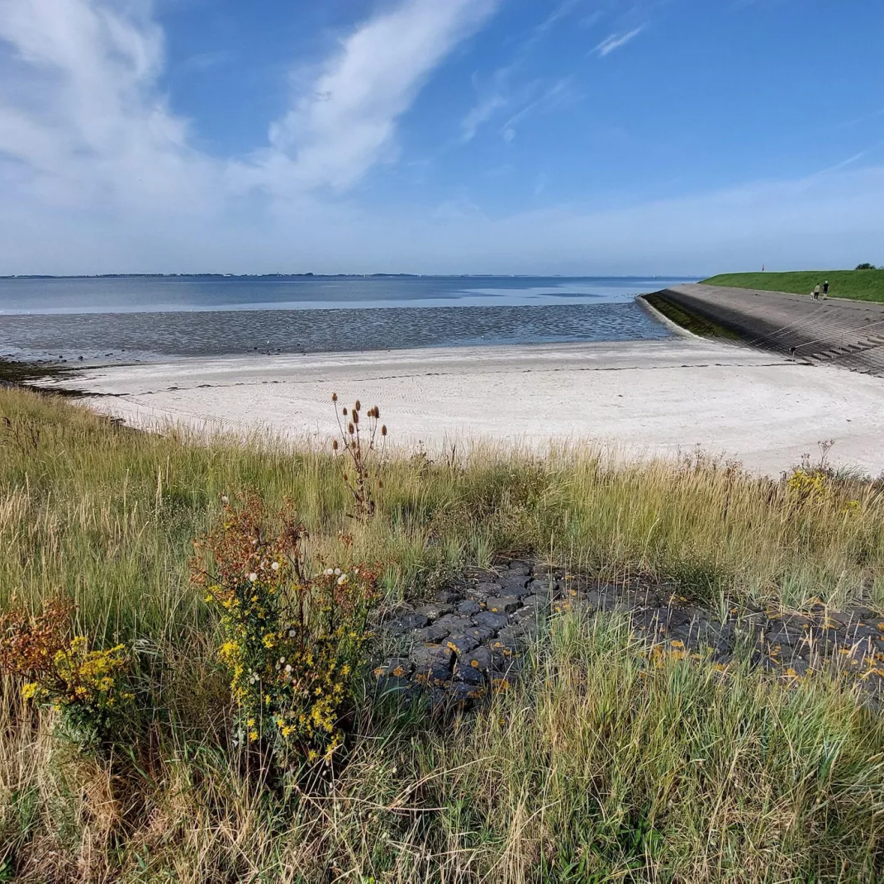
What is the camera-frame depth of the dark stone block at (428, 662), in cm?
315.8
